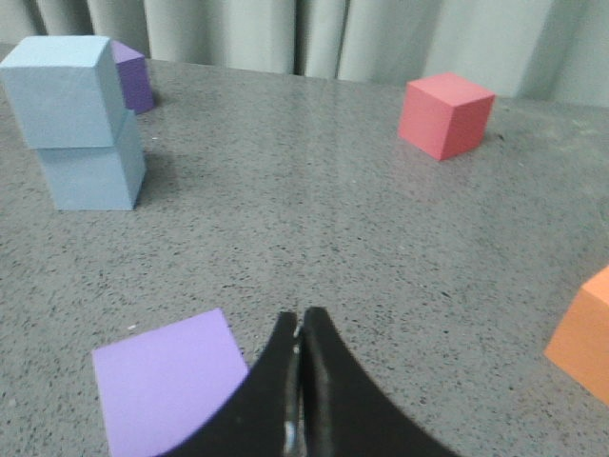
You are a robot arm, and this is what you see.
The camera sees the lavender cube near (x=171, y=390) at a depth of 0.201 meters.
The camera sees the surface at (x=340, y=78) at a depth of 0.622 meters.
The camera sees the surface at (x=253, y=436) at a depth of 0.067 meters.
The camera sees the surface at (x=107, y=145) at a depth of 0.346 meters.
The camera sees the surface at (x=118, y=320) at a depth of 0.301 meters.
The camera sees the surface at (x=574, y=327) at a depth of 0.274 meters.
